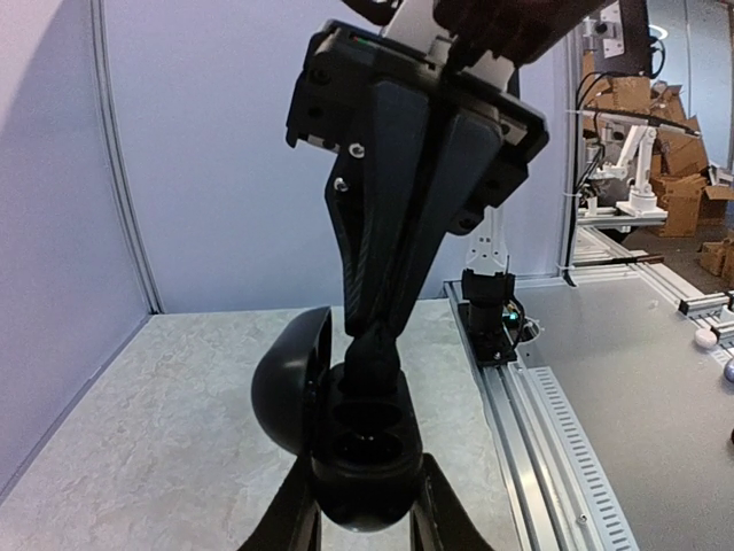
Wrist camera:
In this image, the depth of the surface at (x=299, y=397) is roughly 7.5 cm.
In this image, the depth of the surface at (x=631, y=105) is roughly 301.0 cm.
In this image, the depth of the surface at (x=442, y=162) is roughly 11.5 cm.
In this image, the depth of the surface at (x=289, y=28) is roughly 67.0 cm.
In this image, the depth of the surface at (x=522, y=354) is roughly 61.4 cm.
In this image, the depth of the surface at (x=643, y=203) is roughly 112.7 cm.
